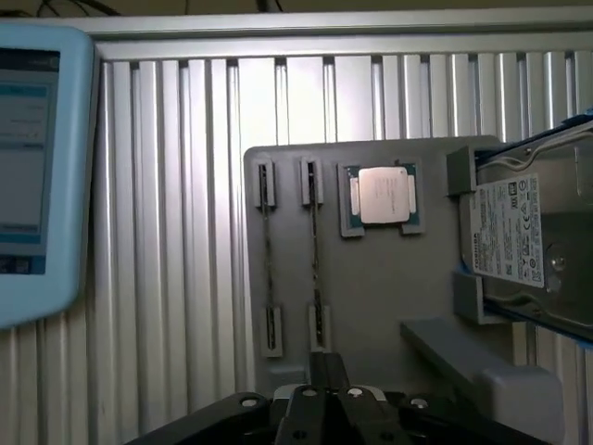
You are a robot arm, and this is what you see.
the square chip at (x=382, y=195) distance from viewpoint = 276 mm
the gray tray at (x=389, y=288) distance from viewpoint = 289 mm
point (x=39, y=403) distance from viewpoint = 293 mm
point (x=442, y=117) distance from viewpoint = 299 mm
